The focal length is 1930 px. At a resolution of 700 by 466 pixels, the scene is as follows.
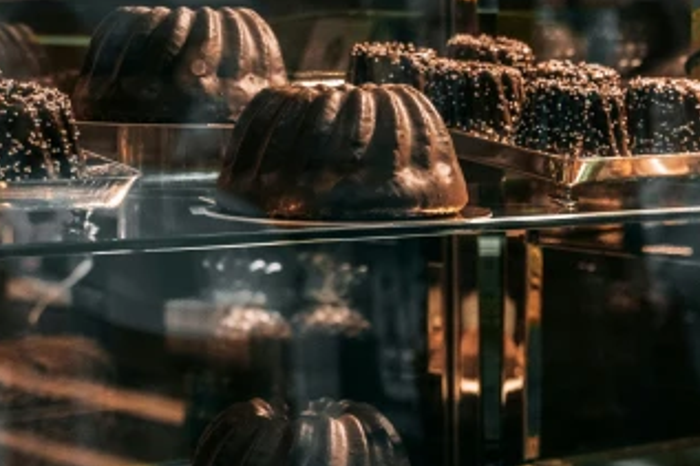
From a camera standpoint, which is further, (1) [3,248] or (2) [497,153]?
(2) [497,153]

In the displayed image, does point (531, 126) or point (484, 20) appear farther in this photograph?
point (484, 20)

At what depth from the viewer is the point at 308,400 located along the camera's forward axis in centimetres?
193

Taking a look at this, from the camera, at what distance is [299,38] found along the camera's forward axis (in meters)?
1.95

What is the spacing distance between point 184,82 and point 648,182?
45cm

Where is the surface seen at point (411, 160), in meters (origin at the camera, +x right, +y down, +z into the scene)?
(0.05, -0.06, 1.65)

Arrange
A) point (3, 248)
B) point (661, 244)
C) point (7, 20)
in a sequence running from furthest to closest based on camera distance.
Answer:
point (661, 244), point (7, 20), point (3, 248)

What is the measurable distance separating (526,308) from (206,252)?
58 cm

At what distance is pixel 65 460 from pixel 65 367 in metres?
0.09

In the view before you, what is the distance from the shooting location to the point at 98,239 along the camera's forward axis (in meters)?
1.46

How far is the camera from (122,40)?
5.64ft

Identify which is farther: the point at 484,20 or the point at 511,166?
the point at 484,20

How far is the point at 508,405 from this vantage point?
2261mm

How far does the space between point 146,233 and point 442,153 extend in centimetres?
30

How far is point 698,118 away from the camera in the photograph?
1856mm

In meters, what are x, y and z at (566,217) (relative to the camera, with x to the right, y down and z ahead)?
(0.19, -0.01, 1.72)

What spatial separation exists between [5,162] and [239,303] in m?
0.53

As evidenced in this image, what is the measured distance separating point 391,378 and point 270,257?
0.24 meters

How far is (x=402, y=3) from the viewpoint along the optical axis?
210 cm

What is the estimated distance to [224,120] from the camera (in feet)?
5.56

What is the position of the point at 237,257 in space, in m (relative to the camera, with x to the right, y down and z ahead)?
(-0.11, 0.02, 1.91)

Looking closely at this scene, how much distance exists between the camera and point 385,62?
6.10 feet

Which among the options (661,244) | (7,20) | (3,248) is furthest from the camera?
(661,244)
